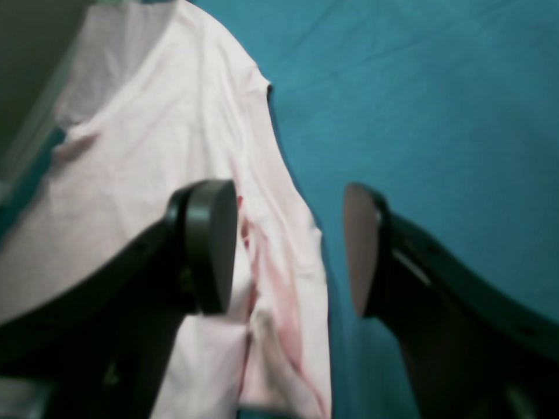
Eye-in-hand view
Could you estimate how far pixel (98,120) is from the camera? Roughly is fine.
38 centimetres
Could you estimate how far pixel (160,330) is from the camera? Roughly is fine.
8 centimetres
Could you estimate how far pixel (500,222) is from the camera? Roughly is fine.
15 centimetres
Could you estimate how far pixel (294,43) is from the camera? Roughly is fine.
23 centimetres
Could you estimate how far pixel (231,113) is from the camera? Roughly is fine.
26 centimetres
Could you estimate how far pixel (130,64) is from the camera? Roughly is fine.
37 centimetres
